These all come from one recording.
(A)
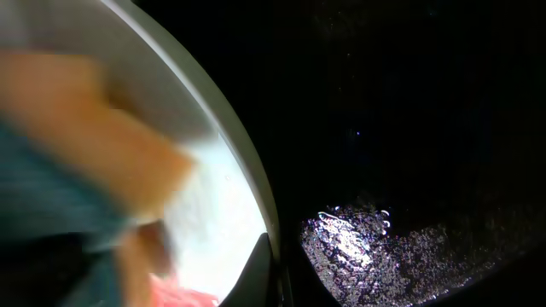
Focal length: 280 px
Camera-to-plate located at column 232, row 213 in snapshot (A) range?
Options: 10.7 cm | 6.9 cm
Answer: 10.7 cm
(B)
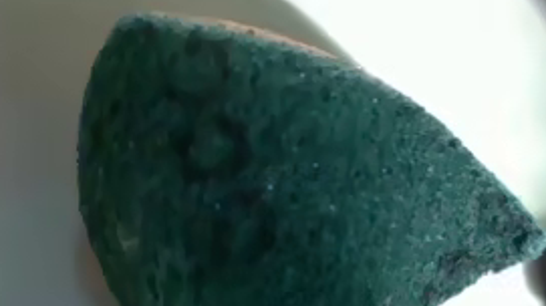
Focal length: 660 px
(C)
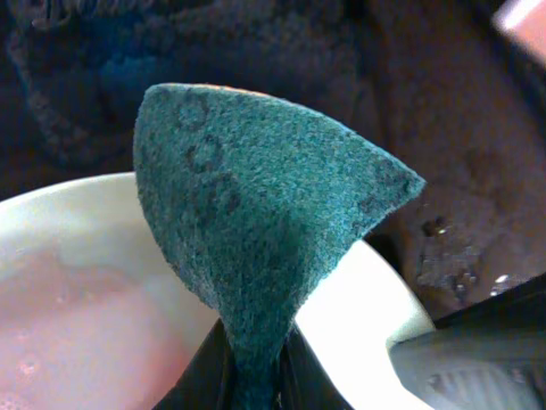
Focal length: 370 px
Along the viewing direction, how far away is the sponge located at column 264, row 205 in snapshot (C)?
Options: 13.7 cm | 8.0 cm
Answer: 8.0 cm
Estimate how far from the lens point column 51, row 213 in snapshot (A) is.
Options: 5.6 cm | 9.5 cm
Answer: 9.5 cm
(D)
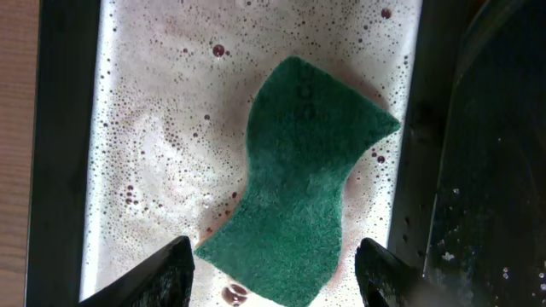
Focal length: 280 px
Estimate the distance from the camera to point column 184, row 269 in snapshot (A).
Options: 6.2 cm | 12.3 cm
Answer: 12.3 cm
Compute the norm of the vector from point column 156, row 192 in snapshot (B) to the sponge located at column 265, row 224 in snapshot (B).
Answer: 1.5 cm
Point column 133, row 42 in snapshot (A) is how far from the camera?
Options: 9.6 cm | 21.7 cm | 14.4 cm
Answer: 9.6 cm
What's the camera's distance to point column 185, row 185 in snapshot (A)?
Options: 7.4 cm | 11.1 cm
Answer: 11.1 cm
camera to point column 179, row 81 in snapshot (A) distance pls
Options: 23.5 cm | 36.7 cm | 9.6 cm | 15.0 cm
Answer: 9.6 cm
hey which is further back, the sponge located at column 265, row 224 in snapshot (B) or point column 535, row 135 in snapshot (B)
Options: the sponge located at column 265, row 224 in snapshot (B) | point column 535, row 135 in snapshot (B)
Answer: point column 535, row 135 in snapshot (B)
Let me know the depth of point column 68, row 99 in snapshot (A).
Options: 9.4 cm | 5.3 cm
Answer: 9.4 cm
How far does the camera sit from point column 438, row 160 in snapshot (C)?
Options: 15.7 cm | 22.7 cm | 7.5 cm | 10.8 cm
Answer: 15.7 cm
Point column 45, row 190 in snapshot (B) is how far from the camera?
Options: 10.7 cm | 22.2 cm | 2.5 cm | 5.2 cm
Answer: 10.7 cm
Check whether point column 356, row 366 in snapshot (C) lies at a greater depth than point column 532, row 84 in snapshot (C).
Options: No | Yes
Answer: No
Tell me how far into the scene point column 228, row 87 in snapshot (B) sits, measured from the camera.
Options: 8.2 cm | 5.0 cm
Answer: 8.2 cm
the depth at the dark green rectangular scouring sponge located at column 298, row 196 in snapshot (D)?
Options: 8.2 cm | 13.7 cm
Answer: 13.7 cm
